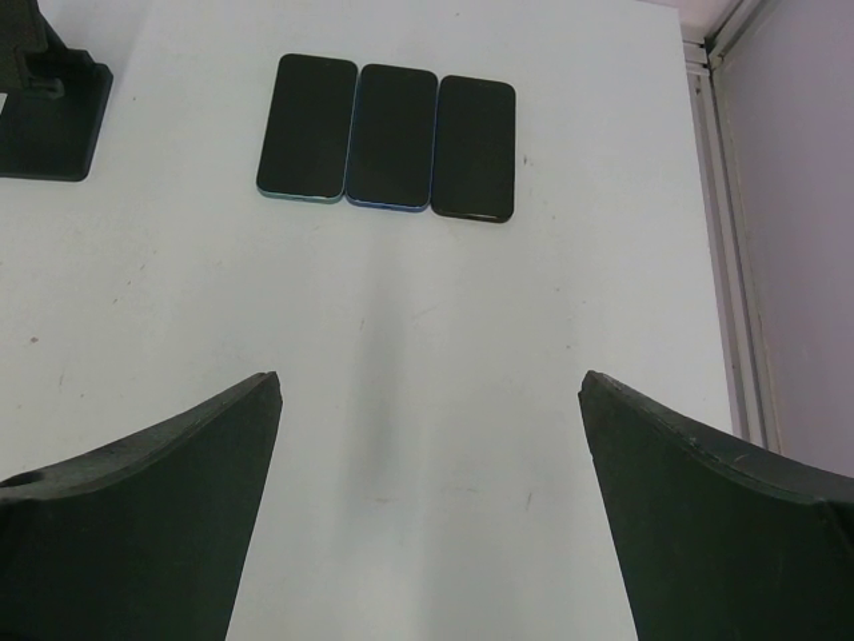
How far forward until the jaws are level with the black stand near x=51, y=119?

30.4 centimetres ahead.

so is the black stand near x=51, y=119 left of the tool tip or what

yes

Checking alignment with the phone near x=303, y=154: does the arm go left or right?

It's left for the phone near x=303, y=154.

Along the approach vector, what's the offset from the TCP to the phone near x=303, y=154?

About 29.8 centimetres, forward only.

